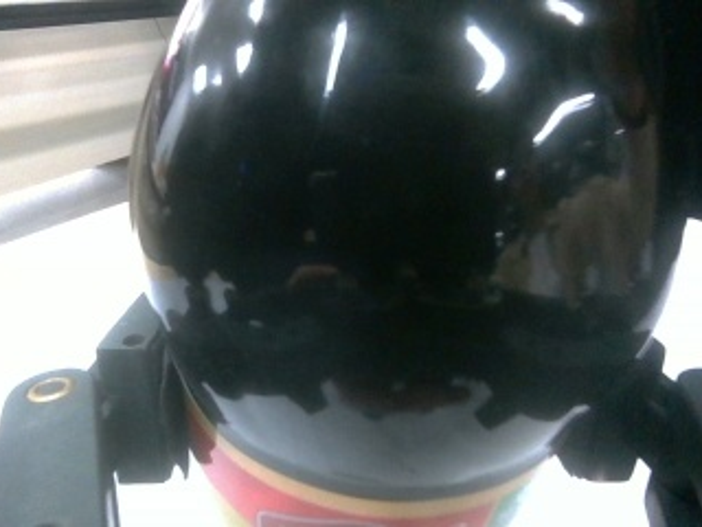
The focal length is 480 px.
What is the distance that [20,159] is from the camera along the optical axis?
124.4 centimetres

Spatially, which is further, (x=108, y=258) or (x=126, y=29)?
(x=126, y=29)

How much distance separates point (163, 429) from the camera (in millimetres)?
75

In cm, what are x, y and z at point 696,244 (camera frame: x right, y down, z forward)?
(26.6, -1.4, 39.0)

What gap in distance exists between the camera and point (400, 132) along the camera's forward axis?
0.146 feet

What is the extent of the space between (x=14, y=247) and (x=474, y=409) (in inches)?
15.36

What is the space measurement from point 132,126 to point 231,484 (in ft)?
5.448

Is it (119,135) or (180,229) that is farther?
(119,135)

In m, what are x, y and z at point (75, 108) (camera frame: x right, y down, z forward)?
(-0.804, -0.452, 1.320)

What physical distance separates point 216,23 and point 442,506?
0.069m

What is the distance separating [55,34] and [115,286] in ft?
4.211

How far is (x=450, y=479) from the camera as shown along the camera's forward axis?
65 millimetres

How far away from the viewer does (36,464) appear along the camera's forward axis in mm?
52

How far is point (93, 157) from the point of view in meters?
1.426

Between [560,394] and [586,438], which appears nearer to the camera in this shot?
[560,394]

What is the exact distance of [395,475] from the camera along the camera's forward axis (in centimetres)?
6.3

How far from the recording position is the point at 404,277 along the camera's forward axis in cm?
4.8

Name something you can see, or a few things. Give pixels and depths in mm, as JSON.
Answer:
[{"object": "bottle", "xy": [395, 198], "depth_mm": 46}]
